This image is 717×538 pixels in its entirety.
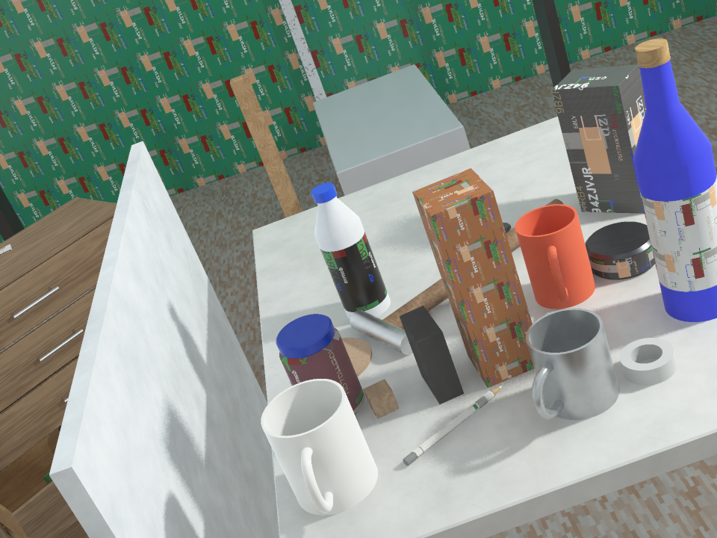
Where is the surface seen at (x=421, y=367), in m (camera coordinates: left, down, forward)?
(-0.070, 0.110, 1.049)

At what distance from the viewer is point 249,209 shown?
163.61 inches

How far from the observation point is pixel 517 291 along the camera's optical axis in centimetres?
98.5

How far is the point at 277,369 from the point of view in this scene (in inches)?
47.47

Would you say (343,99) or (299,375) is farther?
(343,99)

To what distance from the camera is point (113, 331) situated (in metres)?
1.014

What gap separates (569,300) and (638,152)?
224 millimetres

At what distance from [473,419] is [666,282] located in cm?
25.4

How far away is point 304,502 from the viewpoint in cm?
94.5

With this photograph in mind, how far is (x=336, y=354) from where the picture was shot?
3.372 ft

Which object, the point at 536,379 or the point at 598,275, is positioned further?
the point at 598,275

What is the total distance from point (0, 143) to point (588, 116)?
12.730 ft

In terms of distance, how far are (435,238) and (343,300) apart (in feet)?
0.976

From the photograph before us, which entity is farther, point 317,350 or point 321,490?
point 317,350

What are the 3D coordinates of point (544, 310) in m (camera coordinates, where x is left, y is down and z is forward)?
(-0.221, 0.049, 1.121)

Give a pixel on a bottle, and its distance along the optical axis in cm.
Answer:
(677, 191), 93.3 cm

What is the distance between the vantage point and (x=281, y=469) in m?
1.027

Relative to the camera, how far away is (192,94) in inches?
173.54
